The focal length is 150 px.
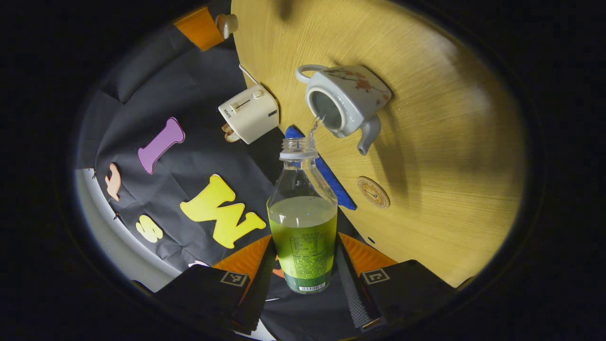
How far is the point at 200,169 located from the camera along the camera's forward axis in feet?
1.75

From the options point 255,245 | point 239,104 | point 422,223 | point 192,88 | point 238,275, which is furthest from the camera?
point 192,88

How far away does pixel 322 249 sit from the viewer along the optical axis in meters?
0.10

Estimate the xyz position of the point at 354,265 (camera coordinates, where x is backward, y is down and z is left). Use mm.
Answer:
(-79, 70, -35)

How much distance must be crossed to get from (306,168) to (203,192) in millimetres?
617

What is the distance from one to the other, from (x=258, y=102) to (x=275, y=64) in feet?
0.45

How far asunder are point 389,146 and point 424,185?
0.230 ft

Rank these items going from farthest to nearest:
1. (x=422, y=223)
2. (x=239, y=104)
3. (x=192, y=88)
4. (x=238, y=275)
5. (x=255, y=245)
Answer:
(x=192, y=88) > (x=239, y=104) > (x=422, y=223) > (x=255, y=245) > (x=238, y=275)

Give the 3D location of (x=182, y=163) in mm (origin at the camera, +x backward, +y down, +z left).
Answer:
(-507, -49, 520)

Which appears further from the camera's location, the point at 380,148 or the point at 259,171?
the point at 259,171

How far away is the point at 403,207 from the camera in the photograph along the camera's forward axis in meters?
0.21

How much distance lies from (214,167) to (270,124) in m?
0.31

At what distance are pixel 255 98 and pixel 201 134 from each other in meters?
0.36

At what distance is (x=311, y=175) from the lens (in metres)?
0.11

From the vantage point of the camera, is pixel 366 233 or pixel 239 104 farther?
pixel 366 233

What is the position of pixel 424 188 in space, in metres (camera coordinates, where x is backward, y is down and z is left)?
(-0.140, 0.021, -0.151)

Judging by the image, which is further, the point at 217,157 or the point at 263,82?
the point at 217,157

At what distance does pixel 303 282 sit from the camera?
0.11 m

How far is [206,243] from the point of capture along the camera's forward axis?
570 millimetres

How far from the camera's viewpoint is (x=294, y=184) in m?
0.11

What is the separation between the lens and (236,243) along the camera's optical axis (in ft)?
1.95

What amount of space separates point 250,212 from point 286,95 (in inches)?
20.26

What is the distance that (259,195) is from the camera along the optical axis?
0.59 m
